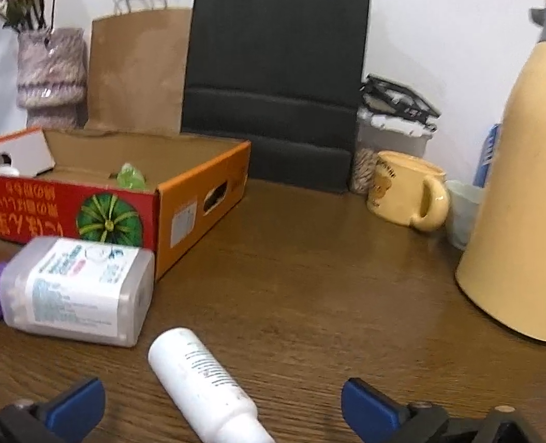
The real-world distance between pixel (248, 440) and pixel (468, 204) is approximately 38 centimeters.
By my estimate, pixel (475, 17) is 54 centimeters from the camera.
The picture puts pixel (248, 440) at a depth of 13 centimeters.
